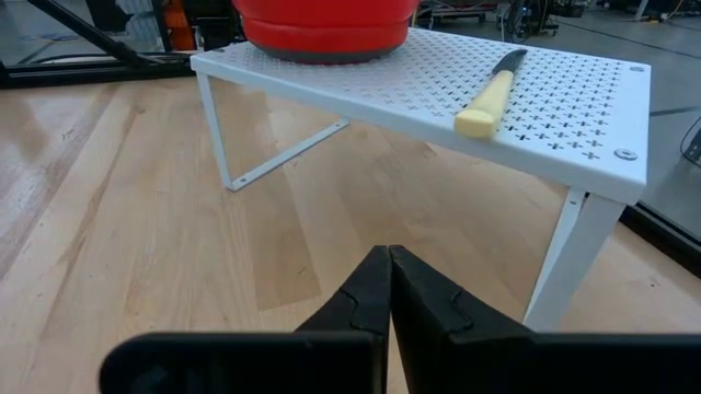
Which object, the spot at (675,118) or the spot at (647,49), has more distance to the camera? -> the spot at (647,49)
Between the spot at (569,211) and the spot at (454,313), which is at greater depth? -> the spot at (569,211)
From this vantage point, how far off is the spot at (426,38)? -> roughly 14.0 inches
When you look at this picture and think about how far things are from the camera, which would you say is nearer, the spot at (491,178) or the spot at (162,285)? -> the spot at (162,285)
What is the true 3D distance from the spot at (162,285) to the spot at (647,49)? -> roughly 224.0 inches
